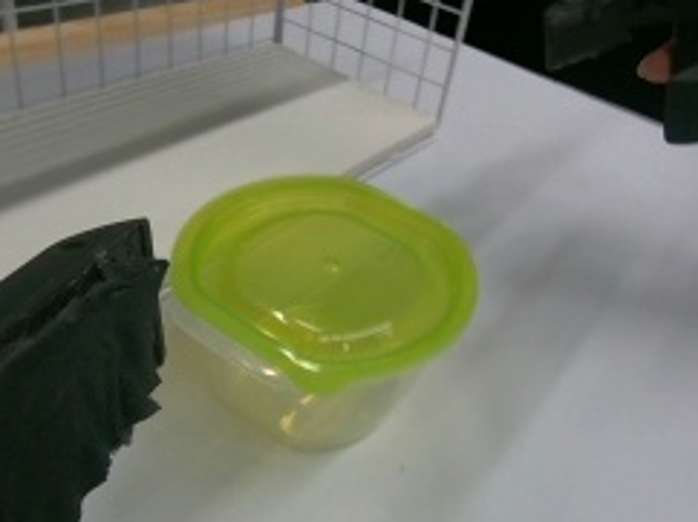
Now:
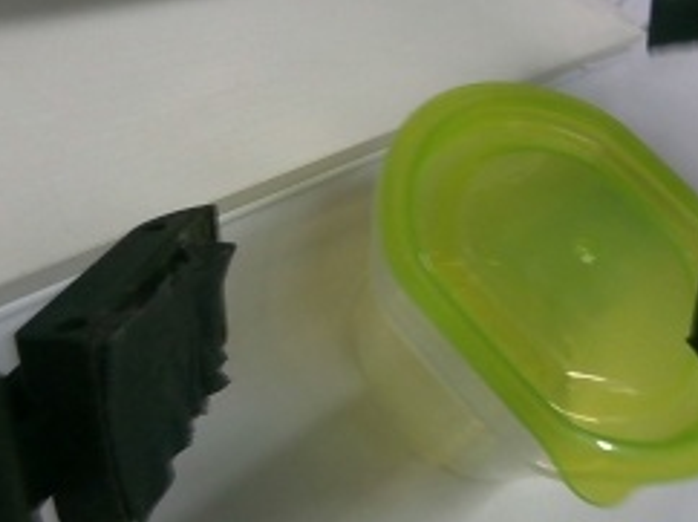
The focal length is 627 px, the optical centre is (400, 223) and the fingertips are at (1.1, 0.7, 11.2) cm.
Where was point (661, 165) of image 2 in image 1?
[392, 196]
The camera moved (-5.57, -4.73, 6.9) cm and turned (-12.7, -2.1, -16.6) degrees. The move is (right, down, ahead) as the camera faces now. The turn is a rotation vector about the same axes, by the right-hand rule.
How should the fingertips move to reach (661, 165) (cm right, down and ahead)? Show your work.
In image 1: (392, 196)
Lens distortion: small
Corrected for the turn = (392, 196) rotated by (12.7, 2.1, 16.6) degrees = (444, 57)
Parallax in x = 444 - 661 = -217 px
Pixels from centre = 444 - 400 = 44 px
Depth = (focal length * move right - pixels from centre * move ahead) / parallax = (627 * (-5.57) - 44 * 6.9) / (-217) = (-3492.39 - 303.6) / (-217) = -3795.99 / (-217) = 17.5 cm
Right of the camera = (x - centre x) * depth / focal length = (661 - 400) * 17.5 / 627 = 7.3 cm
Down from the camera = (y - centre y) * depth / focal length = (165 - 223) * 17.5 / 627 = -1.6 cm
From the fingertips = (right, down, depth) - fingertips = (7.3, -1.6, 17.5) - (1.1, 0.7, 11.2) = (6.2, -2.3, 6.3) cm
Between the fingers? no
